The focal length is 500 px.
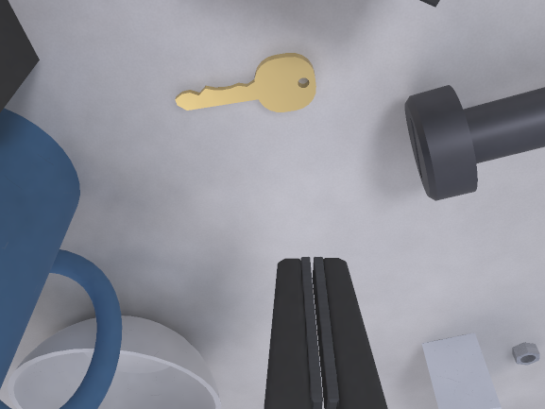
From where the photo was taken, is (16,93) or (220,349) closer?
(16,93)

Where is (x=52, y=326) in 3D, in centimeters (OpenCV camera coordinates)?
(-12.5, 6.9, 28.2)

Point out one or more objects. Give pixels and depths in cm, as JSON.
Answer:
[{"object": "bowl", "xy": [133, 383], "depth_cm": 30.9}, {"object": "block", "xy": [463, 383], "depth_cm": 26.9}, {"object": "bolt", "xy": [525, 121], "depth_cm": 16.0}, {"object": "key", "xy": [265, 87], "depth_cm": 17.7}, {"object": "nut", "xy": [525, 353], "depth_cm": 29.0}]

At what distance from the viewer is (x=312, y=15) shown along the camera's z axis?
0.534 ft

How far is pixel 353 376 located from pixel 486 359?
242 millimetres

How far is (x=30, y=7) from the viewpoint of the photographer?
16.0 cm

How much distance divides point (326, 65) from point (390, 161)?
0.168 feet

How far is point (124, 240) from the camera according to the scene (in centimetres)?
23.4

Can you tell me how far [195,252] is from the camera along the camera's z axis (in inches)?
9.46

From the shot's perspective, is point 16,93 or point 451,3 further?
point 16,93

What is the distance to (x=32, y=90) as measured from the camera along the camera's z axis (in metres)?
0.180

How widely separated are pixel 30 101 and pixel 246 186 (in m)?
0.089

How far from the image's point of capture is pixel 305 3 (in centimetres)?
16.0

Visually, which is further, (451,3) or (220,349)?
(220,349)

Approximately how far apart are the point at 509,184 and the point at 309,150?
88 mm

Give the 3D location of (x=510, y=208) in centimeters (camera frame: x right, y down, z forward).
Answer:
(10.5, 0.2, 22.1)

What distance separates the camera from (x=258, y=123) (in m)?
0.191

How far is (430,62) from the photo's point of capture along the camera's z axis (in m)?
0.174
